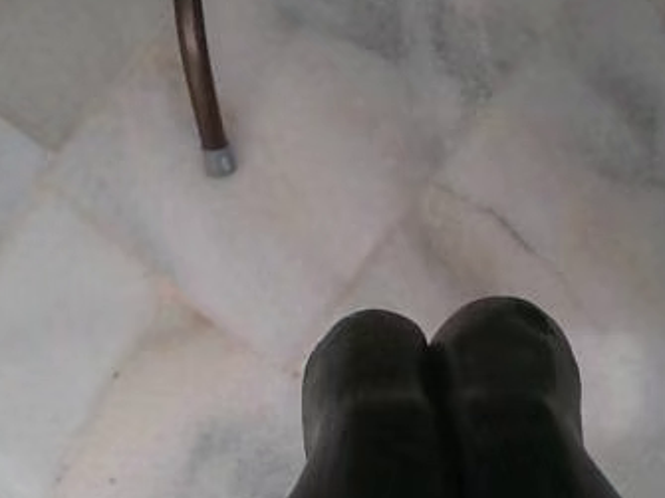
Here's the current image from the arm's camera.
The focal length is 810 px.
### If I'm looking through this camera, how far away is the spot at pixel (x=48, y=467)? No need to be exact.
63 centimeters

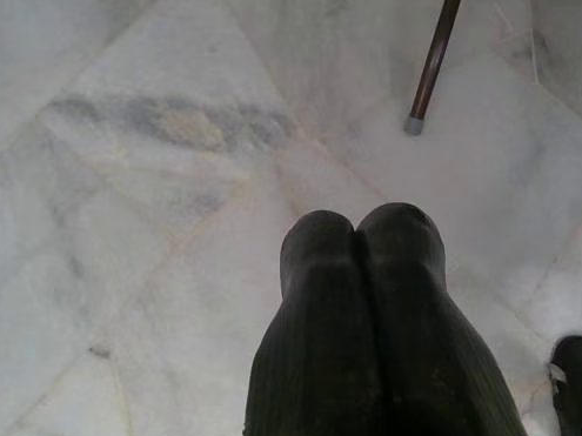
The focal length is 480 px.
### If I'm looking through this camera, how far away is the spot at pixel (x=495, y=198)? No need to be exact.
60 centimeters

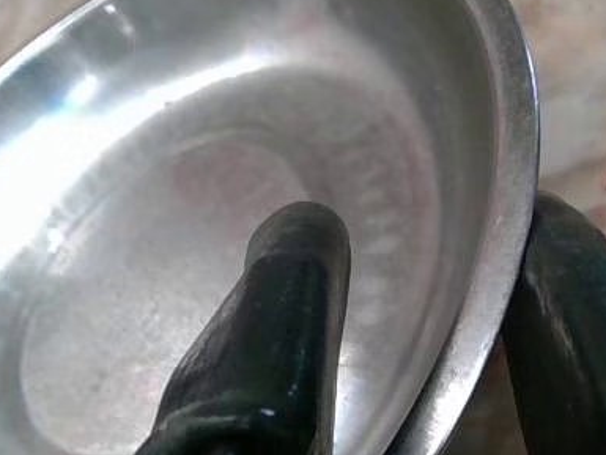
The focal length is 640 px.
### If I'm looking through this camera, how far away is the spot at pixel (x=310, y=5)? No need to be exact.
17 centimeters

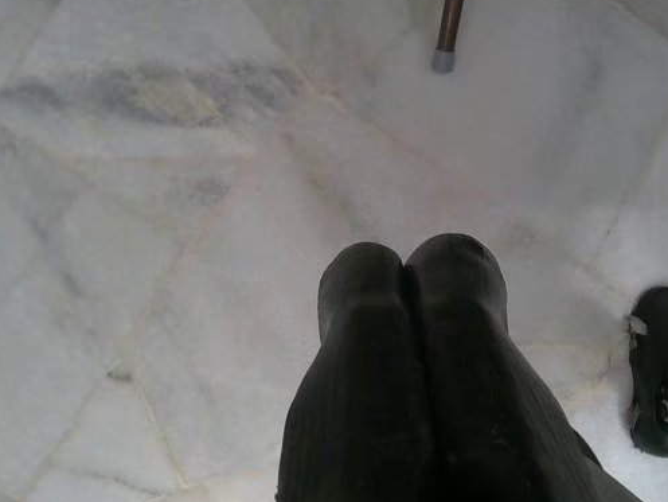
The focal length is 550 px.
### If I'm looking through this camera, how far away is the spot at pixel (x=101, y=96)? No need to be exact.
64 centimeters

